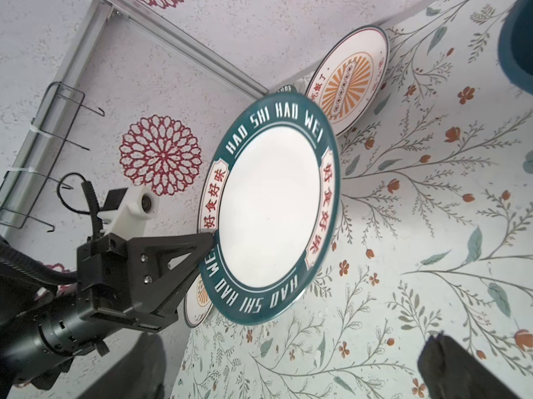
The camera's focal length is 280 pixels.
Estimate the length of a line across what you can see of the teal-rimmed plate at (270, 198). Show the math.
Physical span: about 17.0 cm
Opposite edges: (245, 324), (291, 93)
Apparent span = sqrt((291 - 245)^2 + (324 - 93)^2) = 236 px
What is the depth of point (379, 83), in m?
0.36
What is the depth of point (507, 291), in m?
0.20
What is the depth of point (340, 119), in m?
0.43
